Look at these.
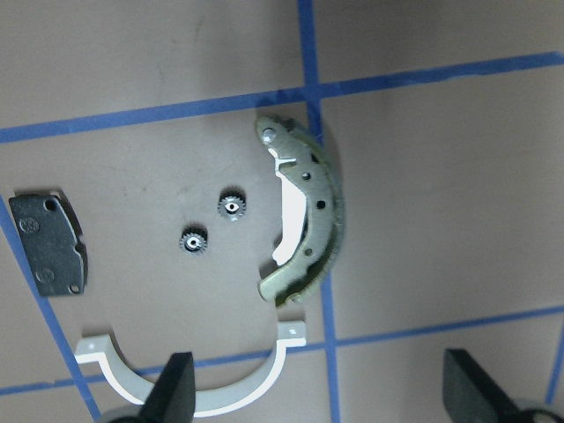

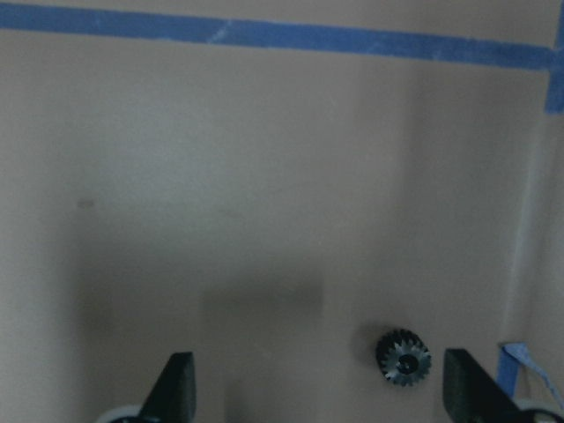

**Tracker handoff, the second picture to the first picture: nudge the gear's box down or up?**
Up.

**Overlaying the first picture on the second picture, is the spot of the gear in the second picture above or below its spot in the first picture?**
Below.

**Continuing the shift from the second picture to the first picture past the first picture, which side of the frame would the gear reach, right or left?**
Left.

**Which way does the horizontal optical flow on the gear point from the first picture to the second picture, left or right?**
Right.

